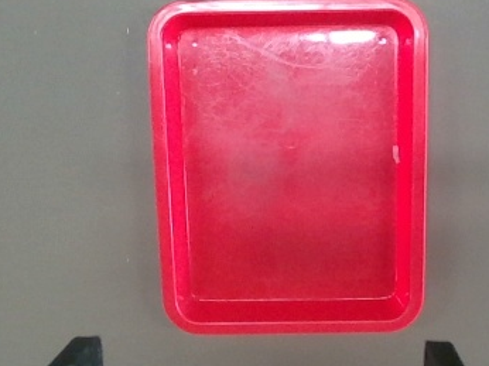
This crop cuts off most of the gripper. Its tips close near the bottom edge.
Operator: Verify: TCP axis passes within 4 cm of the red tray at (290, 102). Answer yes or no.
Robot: no
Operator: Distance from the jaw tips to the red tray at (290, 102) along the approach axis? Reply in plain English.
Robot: 40.0 cm from the fingertips.
